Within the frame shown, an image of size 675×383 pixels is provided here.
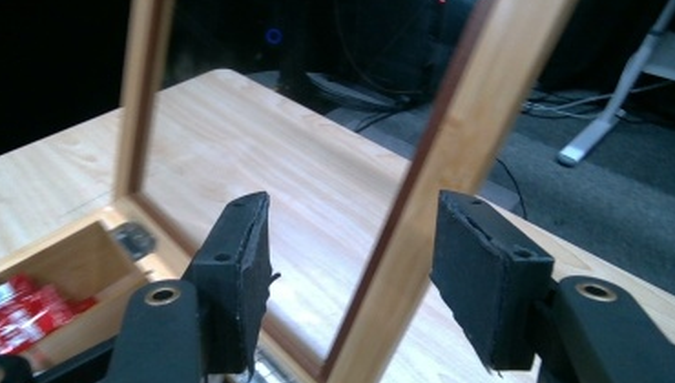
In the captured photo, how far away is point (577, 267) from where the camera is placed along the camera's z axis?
0.349 metres

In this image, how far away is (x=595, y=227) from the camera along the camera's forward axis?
127.8cm

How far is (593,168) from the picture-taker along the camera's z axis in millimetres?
1488

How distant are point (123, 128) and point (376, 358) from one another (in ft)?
0.714

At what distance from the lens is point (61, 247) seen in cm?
26.0

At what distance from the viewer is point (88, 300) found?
293 mm

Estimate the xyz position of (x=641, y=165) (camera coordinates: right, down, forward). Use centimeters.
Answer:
(112.0, -9.8, 151.1)

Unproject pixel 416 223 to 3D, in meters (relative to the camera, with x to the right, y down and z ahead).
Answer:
(0.028, 0.012, 0.145)

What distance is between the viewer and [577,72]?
182.6 cm

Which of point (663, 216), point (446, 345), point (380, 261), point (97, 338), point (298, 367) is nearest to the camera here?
point (380, 261)

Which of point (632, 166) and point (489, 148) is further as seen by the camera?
point (632, 166)

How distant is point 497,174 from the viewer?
1.456 m

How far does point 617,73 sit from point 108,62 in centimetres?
197.9

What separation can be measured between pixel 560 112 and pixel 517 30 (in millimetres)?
1908

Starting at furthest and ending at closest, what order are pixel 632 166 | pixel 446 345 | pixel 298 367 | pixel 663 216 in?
pixel 632 166 > pixel 663 216 > pixel 446 345 > pixel 298 367

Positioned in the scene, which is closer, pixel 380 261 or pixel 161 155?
pixel 380 261

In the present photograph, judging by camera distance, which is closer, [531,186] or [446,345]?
[446,345]

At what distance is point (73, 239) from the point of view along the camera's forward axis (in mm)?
264

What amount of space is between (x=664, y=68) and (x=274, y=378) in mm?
1840

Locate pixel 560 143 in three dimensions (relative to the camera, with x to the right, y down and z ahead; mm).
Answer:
(880, -191, 1604)

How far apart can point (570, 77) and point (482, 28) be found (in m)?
2.058

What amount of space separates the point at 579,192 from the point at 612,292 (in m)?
1.539

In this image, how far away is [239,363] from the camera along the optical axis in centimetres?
7.3
